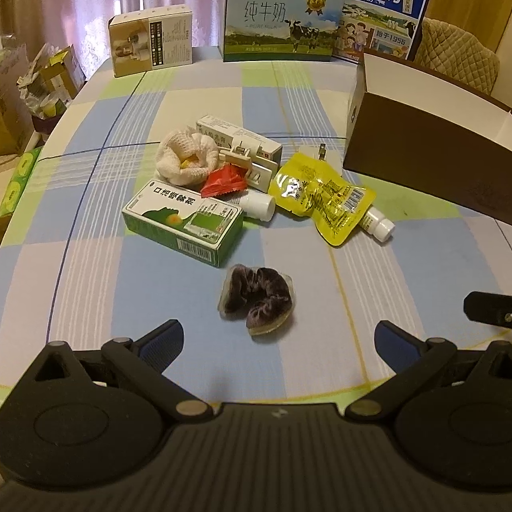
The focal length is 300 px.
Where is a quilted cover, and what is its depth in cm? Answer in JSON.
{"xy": [448, 50], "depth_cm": 65.5}
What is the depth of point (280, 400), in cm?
21.7
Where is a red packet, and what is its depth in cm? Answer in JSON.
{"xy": [228, 179], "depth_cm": 29.5}
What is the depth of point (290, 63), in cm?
60.4
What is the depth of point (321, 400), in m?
0.220
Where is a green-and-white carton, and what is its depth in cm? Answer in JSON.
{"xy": [195, 226], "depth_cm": 26.9}
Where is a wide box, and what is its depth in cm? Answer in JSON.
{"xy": [146, 39], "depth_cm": 46.2}
